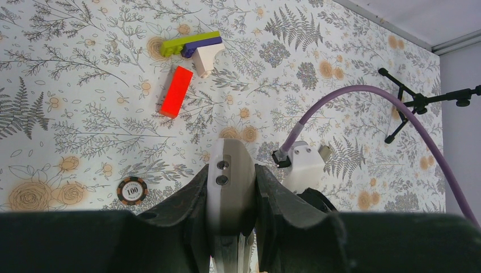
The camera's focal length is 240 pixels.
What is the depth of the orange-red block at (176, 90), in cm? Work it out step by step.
Actual span ≈ 7.8 cm
Opposite edges: (167, 116), (185, 68)
Span in pixels = √((185 - 167)² + (116 - 68)²) = 51 px
Distance from the camera = focal length · actual span / span in pixels = 240 · 7.8 / 51 = 36.7 cm
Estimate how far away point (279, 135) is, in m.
0.473
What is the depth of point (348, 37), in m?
0.594
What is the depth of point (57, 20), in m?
0.324
